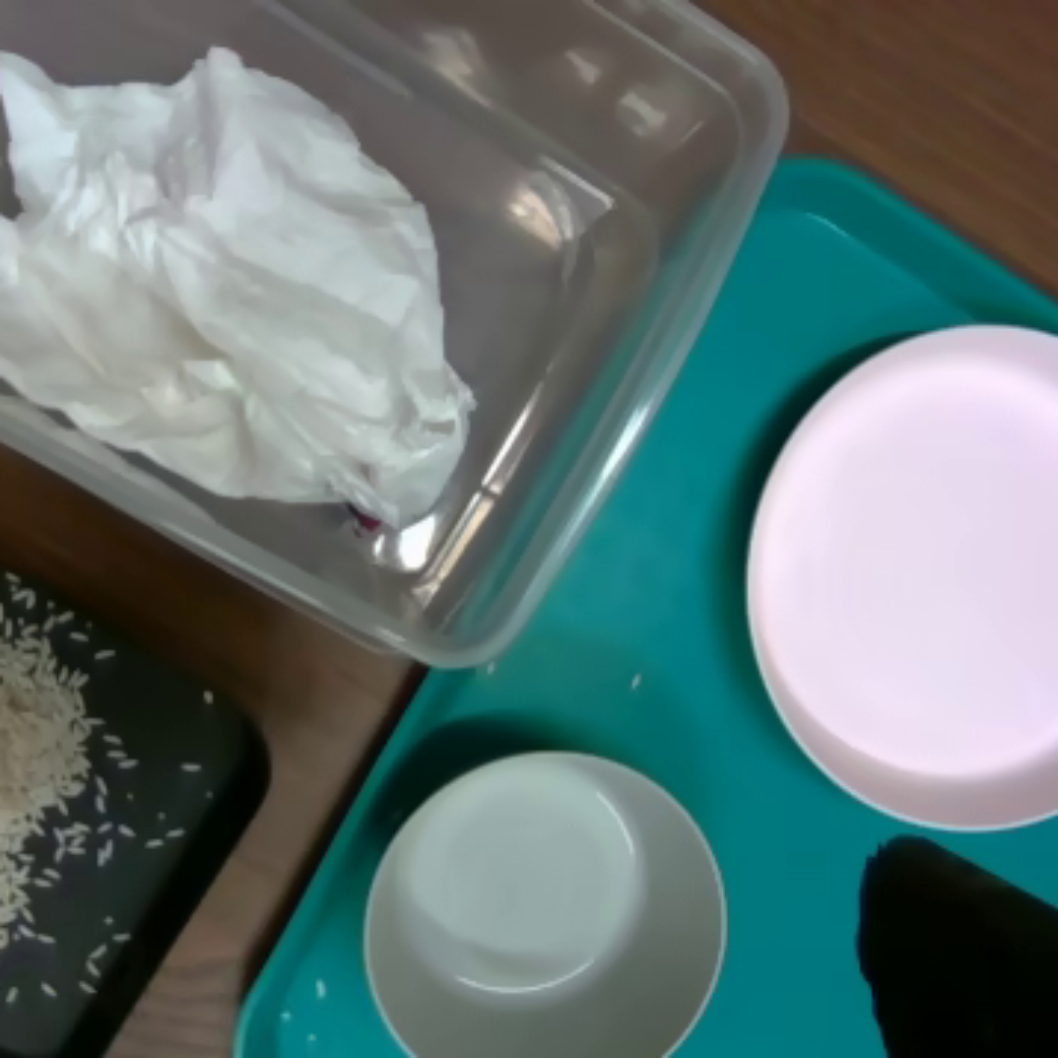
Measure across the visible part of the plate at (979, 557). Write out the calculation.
True span ≈ 19.2 cm
Edges: (981, 326), (981, 828)
Apparent span = 828 − 326 = 502 px
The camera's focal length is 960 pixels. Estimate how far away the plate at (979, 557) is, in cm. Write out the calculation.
Depth = focal length × true span ÷ apparent span = 960 × 19.2 ÷ 502 = 36.7 cm
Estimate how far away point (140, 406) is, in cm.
29.1
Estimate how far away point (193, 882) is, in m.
0.347
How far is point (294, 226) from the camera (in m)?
0.292
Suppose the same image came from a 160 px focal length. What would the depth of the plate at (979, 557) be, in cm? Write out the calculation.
Depth = focal length × true span ÷ apparent span = 160 × 19.2 ÷ 502 = 6.1 cm
